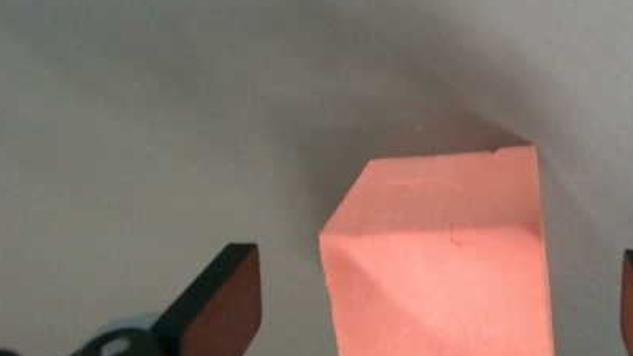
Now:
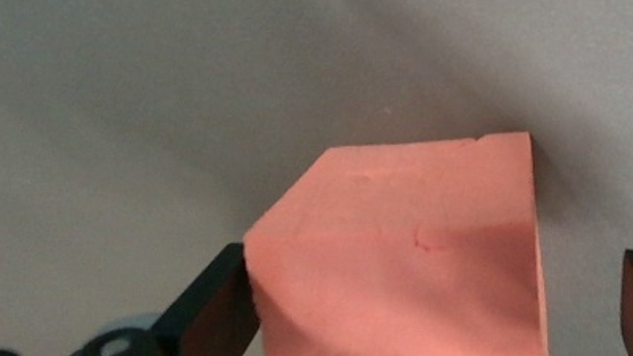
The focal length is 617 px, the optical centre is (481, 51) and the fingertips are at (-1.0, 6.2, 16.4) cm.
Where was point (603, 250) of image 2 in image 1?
[597, 243]
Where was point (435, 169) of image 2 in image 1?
[461, 178]
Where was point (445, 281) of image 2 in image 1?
[475, 268]
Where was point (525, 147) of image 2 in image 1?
[533, 158]
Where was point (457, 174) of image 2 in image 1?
[479, 182]
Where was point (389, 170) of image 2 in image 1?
[424, 180]
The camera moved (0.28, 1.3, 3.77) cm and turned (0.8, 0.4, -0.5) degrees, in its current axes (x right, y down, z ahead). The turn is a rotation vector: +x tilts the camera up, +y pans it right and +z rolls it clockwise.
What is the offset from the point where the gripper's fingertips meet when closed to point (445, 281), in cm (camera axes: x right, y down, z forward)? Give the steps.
In image 1: (475, 268)
Lens distortion: small, but the shift is too small to rely on once the turn is undone
Depth ≈ 12.7 cm
Right of the camera = (x - centre x) * depth / focal length = (445 - 481) * 12.7 / 617 = -0.7 cm
Down from the camera = (y - centre y) * depth / focal length = (281 - 51) * 12.7 / 617 = 4.7 cm
Offset = (right, down, depth) - fingertips = (-0.7, 4.7, 12.7) - (-1.0, 6.2, 16.4) = (0.3, -1.5, -3.7) cm
Is that point where the fingertips would close? maybe
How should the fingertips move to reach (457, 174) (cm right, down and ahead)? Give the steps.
In image 1: (479, 182)
Lens distortion: small
Corrected for the turn = (479, 182) rotated by (-0.8, -0.4, 0.5) degrees = (473, 191)
Disparity in y = 191 - 174 = 17 px
Pixels from centre = 191 - 51 = 140 px
Depth = (focal length * move down - pixels from centre * move ahead) / disparity = (617 * 1.3 - 140 * 3.77) / 17 = (802.1 - 527.8) / 17 = 274.3 / 17 = 16.1 cm
Right of the camera = (x - centre x) * depth / focal length = (457 - 481) * 16.1 / 617 = -0.6 cm
Down from the camera = (y - centre y) * depth / focal length = (174 - 51) * 16.1 / 617 = 3.2 cm
Offset = (right, down, depth) - fingertips = (-0.6, 3.2, 16.1) - (-1.0, 6.2, 16.4) = (0.4, -3.0, -0.3) cm
Is that point where the fingertips would close? no
